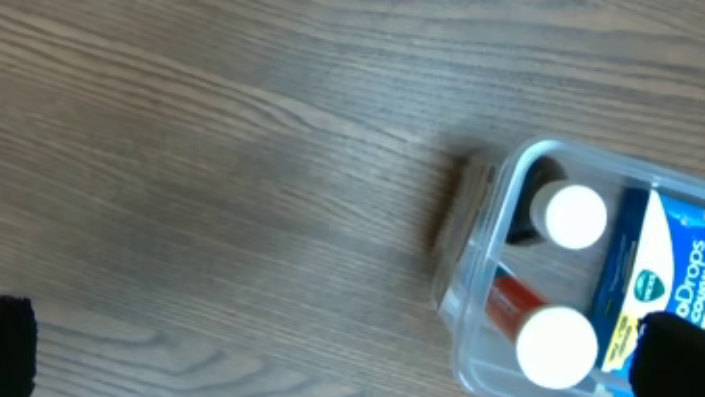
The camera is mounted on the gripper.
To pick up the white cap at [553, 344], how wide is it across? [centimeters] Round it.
roughly 3 cm
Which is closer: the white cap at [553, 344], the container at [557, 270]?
the white cap
